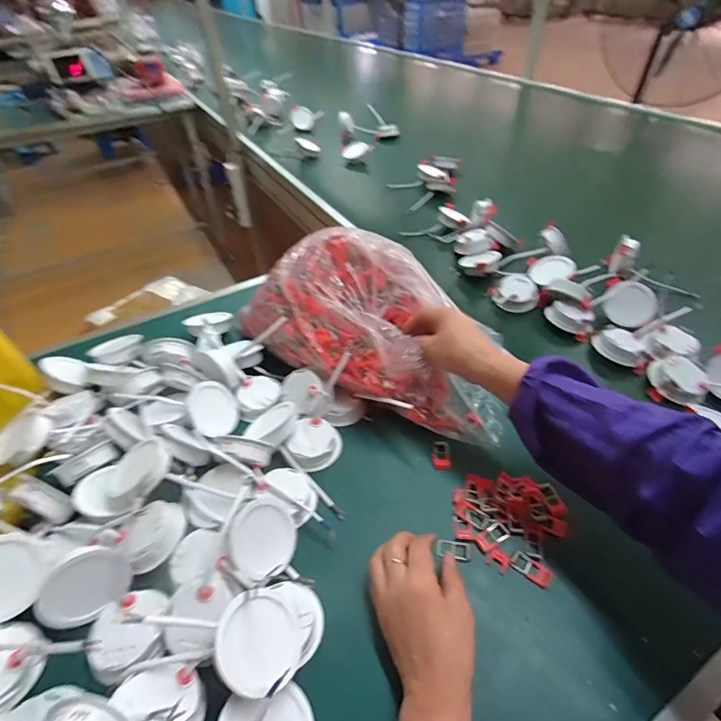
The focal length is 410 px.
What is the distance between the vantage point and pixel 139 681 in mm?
320

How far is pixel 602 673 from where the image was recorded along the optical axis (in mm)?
346

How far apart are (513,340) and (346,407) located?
1.116 ft

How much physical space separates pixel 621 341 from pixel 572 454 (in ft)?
1.071

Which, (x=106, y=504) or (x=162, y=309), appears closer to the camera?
(x=106, y=504)

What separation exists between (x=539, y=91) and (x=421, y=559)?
2191mm

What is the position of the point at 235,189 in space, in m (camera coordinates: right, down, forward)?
(-0.490, -0.670, 1.599)

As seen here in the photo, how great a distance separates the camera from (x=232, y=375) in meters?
0.558

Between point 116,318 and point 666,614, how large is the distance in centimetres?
122.3

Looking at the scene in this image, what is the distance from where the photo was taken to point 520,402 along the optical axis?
1.267ft

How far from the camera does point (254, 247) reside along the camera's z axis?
1.911 m

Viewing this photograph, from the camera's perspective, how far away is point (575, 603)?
382 mm

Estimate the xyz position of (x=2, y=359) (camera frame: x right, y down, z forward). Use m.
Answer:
(-0.452, -0.002, 0.514)

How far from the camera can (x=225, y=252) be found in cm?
240.5

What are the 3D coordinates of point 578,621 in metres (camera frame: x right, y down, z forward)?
(0.199, 0.239, 0.373)

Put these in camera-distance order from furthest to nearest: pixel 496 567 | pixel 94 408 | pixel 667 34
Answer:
pixel 667 34
pixel 94 408
pixel 496 567

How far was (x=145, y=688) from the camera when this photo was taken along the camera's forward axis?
31.5cm

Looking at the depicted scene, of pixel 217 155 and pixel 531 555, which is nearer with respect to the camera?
pixel 531 555

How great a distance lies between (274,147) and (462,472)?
147.8cm

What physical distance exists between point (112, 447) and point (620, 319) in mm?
785

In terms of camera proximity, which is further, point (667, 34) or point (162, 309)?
point (667, 34)

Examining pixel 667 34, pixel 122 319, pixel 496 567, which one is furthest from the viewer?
pixel 667 34

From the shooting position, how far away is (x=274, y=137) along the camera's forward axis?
1.554 m
